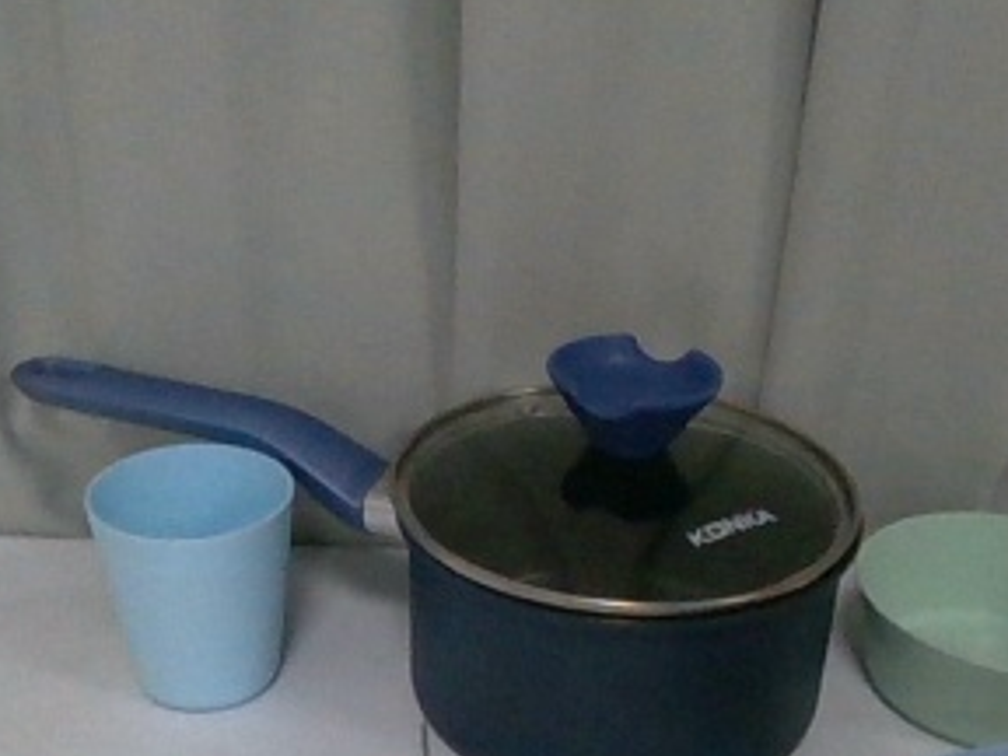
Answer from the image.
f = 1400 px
> Verify: width of the light blue cup > 3 inches?
No.
> Can you estimate how long the light blue cup is? Roughly is fine. Tell me briefly.
The longest visible dimension of the light blue cup is 4 inches.
> How far is the light blue cup from me, looking through this camera? Roughly is fine. Tell me briefly.
Relative to the camera, the light blue cup sits at a depth of 20 inches.
